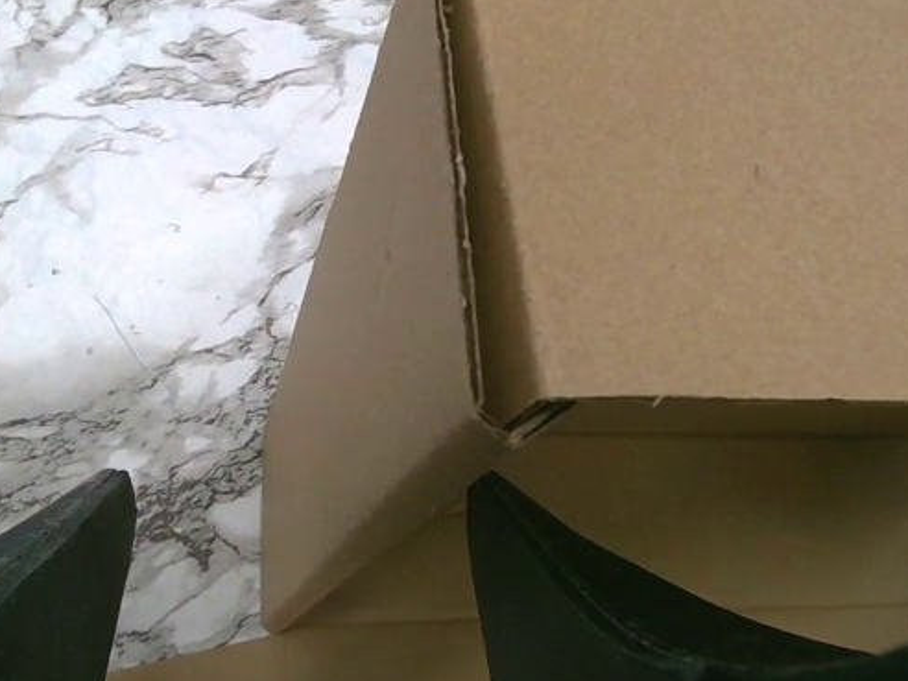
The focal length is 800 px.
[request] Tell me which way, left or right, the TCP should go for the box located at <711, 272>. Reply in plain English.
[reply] To bring the tool in line with the box located at <711, 272>, nudge it right.
